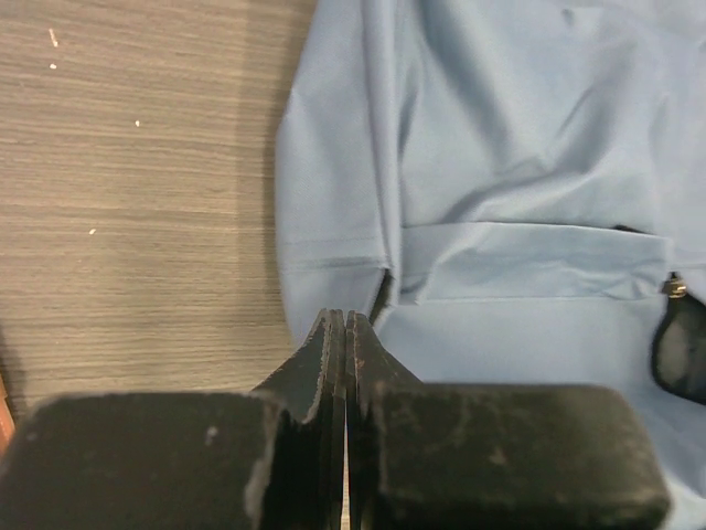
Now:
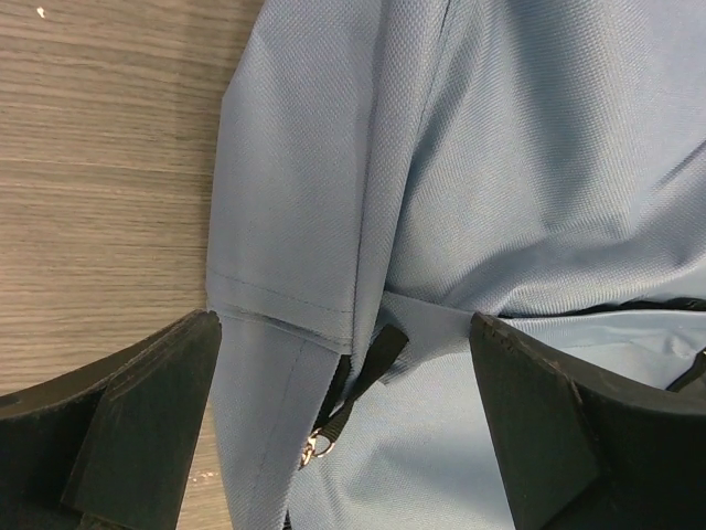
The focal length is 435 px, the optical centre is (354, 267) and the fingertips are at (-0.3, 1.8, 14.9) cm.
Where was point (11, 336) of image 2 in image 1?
[99, 326]
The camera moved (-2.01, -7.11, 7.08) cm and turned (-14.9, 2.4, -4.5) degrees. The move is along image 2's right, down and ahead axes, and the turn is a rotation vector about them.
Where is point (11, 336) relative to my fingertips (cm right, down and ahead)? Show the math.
Match in image 1: (99, 326)
Lens distortion: small
With the camera's turn undone = (99, 326) rotated by (14.9, -2.4, 4.5) degrees = (73, 191)
Disparity in y = 191 - 336 = -145 px
Pixels from centre = 191 - 267 = -76 px
Depth = (focal length × move down - pixels from centre × move ahead) / disparity = (435 × (-7.11) - (-76) × 7.08) / (-145) = (-3092.85 - (-538.08)) / (-145) = -2554.77 / (-145) = 17.6 cm
Right of the camera ≈ -14.1 cm
Down from the camera ≈ 2.8 cm
Offset = (right, down, depth) - fingertips = (-14.1, 2.8, 17.6) - (-0.3, 1.8, 14.9) = (-13.8, 1.0, 2.7) cm
Between the fingers? no
